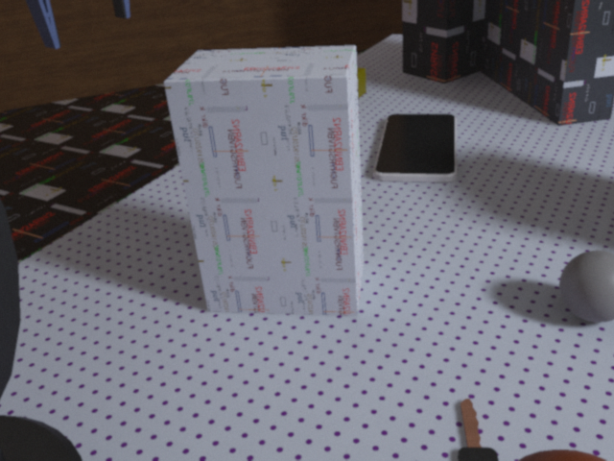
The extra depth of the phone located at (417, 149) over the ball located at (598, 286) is 0.25 m.
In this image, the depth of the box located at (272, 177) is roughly 0.36 m.
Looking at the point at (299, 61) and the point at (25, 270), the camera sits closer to the point at (299, 61).
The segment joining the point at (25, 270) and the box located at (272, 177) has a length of 0.24 m.
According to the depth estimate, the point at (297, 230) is 0.38 m from the camera.
